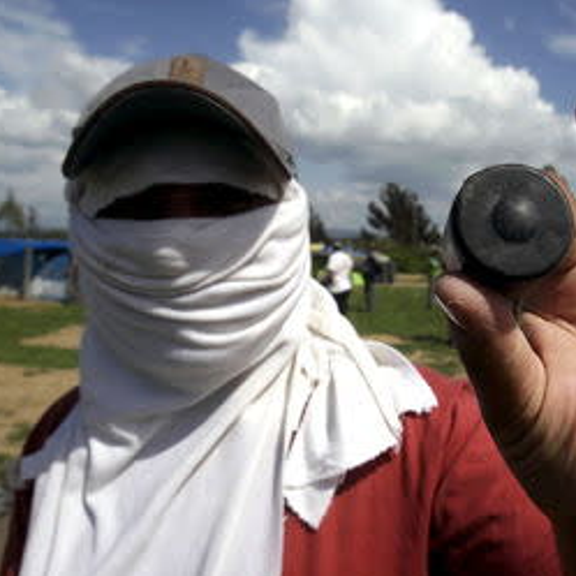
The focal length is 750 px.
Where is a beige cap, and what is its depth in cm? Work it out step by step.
Location: (181, 105)
Edges: (84, 112), (278, 107)
Size in pixels = sqrt((278 - 84)^2 + (112 - 107)^2) = 194 px
Real size ≈ 17.1 cm
Depth = focal length * real size / size in pixels = 750 * 17.1 / 194 = 66.1 cm
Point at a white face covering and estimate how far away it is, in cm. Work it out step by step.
Location: (188, 301)
Edges: (82, 355), (306, 241)
Size in pixels = sqrt((306 - 82)^2 + (355 - 241)^2) = 251 px
Real size ≈ 21.9 cm
Depth = focal length * real size / size in pixels = 750 * 21.9 / 251 = 65.4 cm
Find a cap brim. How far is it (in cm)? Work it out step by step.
Location: (163, 116)
Edges: (77, 130), (283, 156)
Size in pixels = sqrt((283 - 77)^2 + (156 - 130)^2) = 208 px
Real size ≈ 18.4 cm
Depth = focal length * real size / size in pixels = 750 * 18.4 / 208 = 66.3 cm
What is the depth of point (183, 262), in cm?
64.9
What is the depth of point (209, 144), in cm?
68.6
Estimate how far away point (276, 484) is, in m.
0.605
